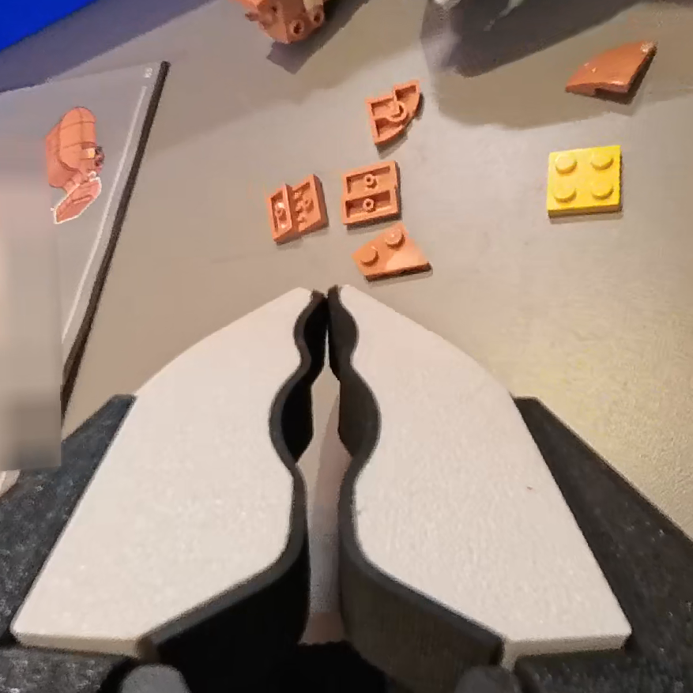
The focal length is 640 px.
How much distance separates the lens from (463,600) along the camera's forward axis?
0.067m

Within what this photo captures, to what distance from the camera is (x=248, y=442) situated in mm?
86

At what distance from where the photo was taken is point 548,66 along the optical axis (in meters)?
0.172

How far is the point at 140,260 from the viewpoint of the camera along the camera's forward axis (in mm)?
205

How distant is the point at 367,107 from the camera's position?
186 mm

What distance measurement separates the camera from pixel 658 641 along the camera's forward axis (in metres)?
0.064

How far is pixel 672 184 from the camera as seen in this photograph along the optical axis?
0.149 m

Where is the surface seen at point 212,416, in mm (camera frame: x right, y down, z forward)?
(-19, 10, 90)

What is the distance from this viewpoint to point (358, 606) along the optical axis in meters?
0.071

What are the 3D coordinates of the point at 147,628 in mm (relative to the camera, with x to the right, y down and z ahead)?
(-20, 28, 63)

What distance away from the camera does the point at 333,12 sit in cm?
20.9

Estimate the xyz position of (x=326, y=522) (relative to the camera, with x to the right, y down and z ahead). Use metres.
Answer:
(-0.005, 0.043, 0.152)
